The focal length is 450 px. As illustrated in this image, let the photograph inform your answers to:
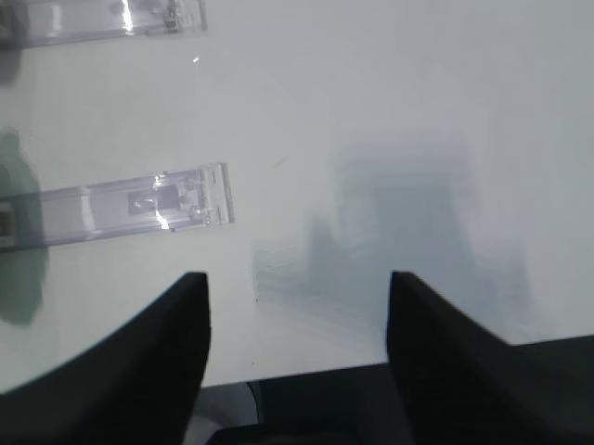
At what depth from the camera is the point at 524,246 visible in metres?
0.290

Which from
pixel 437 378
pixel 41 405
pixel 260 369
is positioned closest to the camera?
pixel 41 405

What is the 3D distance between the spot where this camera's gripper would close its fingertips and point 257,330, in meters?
0.171

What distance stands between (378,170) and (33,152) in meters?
0.216

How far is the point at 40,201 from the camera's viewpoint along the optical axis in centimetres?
28.3

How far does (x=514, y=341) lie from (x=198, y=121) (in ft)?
0.800

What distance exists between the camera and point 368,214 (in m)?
0.288

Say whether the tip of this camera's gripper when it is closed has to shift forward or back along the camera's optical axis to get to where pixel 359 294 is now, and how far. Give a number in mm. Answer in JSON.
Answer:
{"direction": "forward", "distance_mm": 163}

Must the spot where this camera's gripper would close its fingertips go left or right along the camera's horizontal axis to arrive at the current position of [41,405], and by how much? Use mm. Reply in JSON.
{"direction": "left", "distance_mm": 34}

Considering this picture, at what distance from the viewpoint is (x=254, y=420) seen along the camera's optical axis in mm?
294

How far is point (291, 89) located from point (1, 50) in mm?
183

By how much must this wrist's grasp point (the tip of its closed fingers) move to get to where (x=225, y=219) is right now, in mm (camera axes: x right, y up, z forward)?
(-47, 18, 163)

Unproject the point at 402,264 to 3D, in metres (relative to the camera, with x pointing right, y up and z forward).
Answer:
(0.065, -0.036, 0.288)

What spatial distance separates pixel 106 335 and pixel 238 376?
0.283 feet

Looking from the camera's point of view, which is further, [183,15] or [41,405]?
[183,15]

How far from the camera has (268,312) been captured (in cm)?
28.4

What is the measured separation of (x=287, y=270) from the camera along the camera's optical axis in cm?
28.5

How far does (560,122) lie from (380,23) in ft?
0.430

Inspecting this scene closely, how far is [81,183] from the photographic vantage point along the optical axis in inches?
11.20

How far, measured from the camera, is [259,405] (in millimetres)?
295

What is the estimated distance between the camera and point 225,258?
0.285 metres

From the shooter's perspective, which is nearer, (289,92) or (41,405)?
(41,405)

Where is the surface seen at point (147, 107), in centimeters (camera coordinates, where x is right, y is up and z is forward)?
(-9.6, 6.4, 28.7)

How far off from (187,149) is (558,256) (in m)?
0.245

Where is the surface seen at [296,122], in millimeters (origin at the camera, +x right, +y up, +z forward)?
(-2, 55, 288)

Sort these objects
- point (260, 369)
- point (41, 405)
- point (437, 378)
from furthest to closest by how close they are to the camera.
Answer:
1. point (260, 369)
2. point (437, 378)
3. point (41, 405)

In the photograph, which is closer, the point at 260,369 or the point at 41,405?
the point at 41,405
